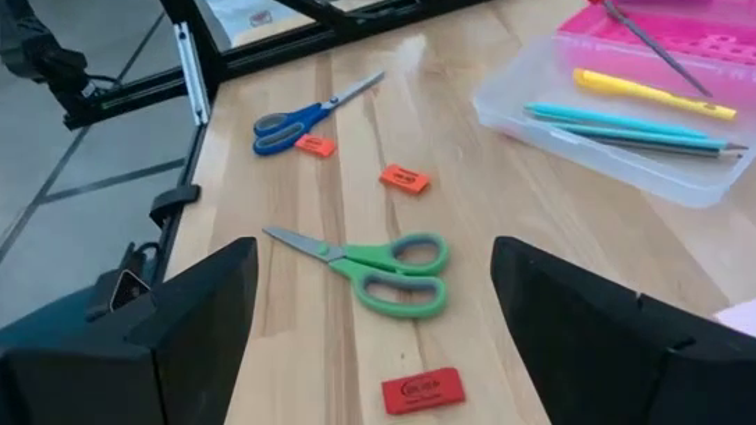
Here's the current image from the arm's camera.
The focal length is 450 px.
To center on the yellow pencil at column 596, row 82, the arm must translate right.
Out of the orange eraser at column 398, row 176 and the blue scissors at column 280, row 127, the TCP is closer to the orange eraser.
In the pointing direction, the distance still to close between the jaws and the yellow pencil is 34cm.
